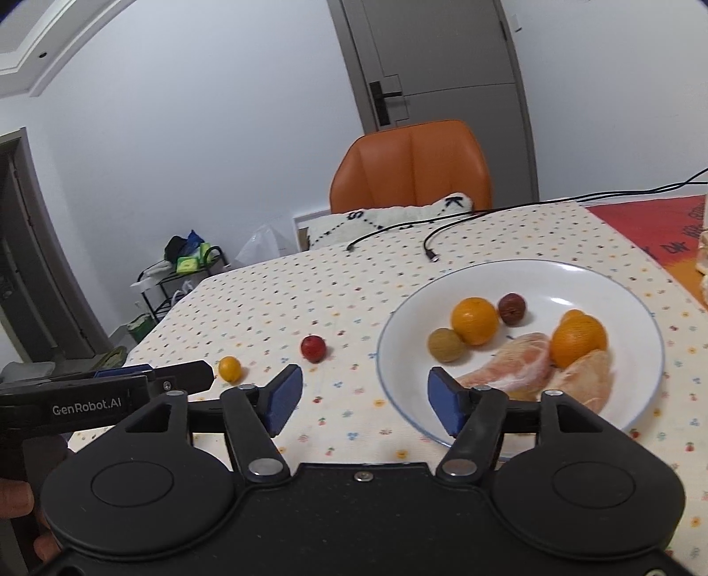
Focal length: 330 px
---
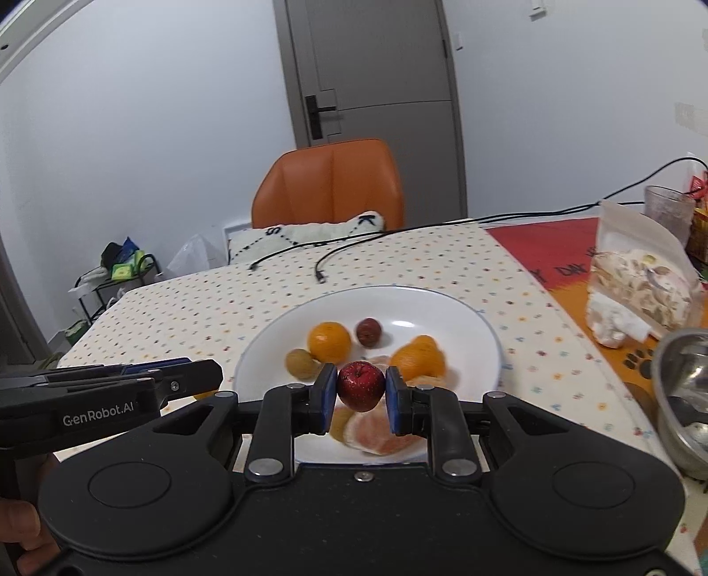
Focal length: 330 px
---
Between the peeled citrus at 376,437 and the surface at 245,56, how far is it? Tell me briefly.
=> It's about 1.847 metres.
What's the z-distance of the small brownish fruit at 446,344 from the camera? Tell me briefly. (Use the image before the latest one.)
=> 0.240 metres, roughly.
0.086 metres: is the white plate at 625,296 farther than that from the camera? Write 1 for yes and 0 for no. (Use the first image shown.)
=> 1
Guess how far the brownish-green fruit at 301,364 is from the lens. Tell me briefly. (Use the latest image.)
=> 0.273 metres.
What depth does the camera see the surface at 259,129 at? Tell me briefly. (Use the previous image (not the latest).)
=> It's 1.573 metres away.
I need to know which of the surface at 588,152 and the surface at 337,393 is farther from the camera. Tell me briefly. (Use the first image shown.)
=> The surface at 588,152.
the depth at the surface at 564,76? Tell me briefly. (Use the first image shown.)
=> Estimated at 0.948 metres.
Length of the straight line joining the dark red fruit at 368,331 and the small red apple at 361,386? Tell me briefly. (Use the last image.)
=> My estimate is 0.174 metres.
